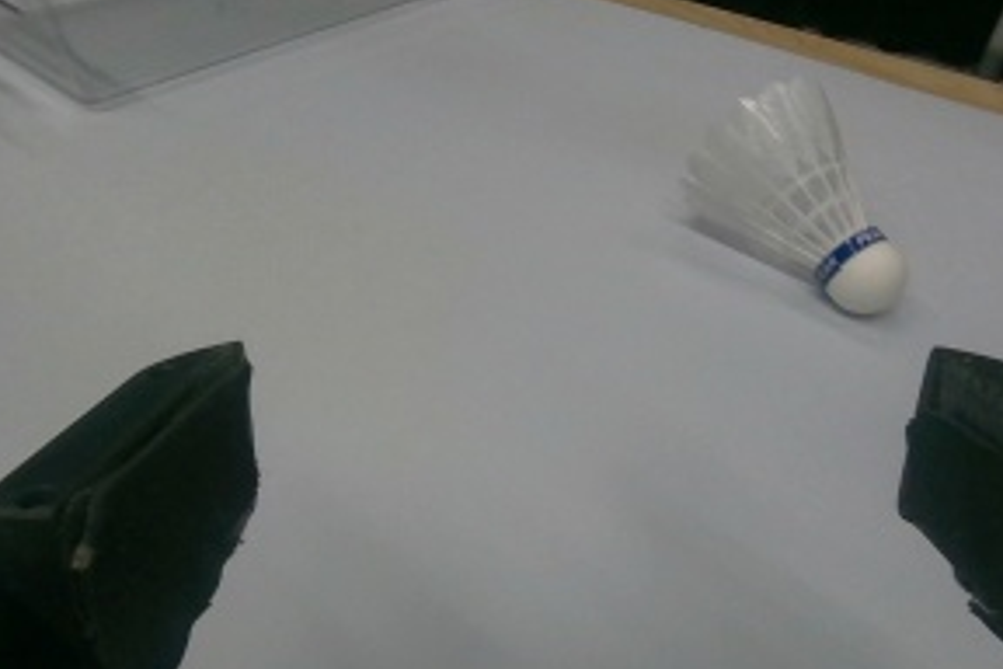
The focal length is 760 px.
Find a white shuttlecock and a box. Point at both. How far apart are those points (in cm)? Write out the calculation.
White shuttlecock: pixel (771, 189), depth ≈ 26.0 cm
Box: pixel (120, 5), depth ≈ 47.1 cm
Offset across the image ≈ 36.7 cm
Depth offset = 47.1 − 26.0 = 21.1 cm
Total distance = √(offset across the image² + depth offset²) = √(36.7² + 21.1²) = 42.3 cm
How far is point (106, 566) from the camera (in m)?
0.061
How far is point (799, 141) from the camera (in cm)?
25.6
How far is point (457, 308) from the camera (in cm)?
26.0
